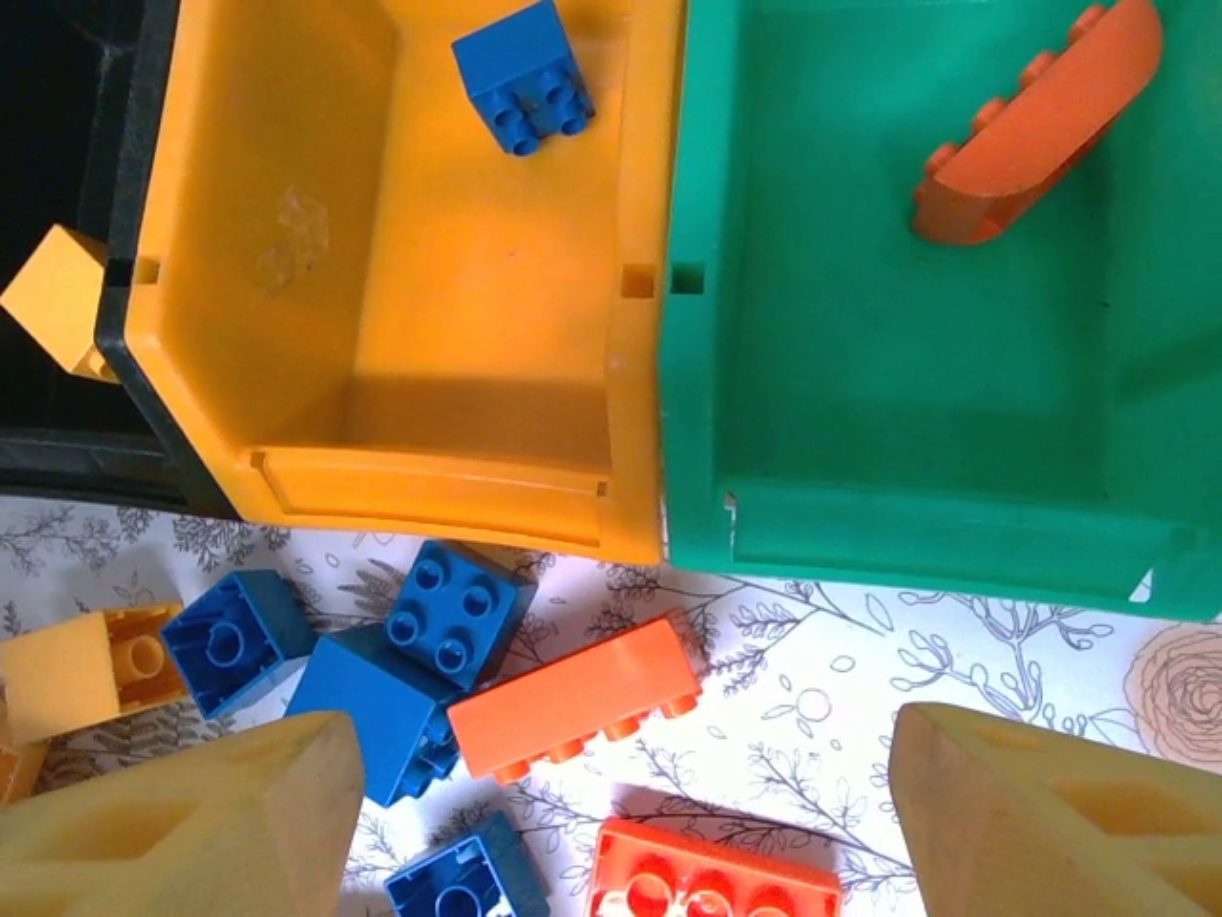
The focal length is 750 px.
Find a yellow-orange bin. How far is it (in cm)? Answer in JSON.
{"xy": [392, 319], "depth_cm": 23.8}
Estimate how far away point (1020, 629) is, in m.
0.195
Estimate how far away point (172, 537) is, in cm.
25.1
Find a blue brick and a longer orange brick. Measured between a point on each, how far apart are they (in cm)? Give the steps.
Blue brick: at (520, 71), depth ≈ 20.4 cm
Longer orange brick: at (613, 682), depth ≈ 18.4 cm
Offset in the image plane ≈ 16.4 cm
Depth offset = 20.4 − 18.4 = 2.0 cm
Straight-line distance = √(offset in the image plane² + depth offset²) = √(16.4² + 2.0²) = 16.5 cm
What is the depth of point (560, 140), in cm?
23.3
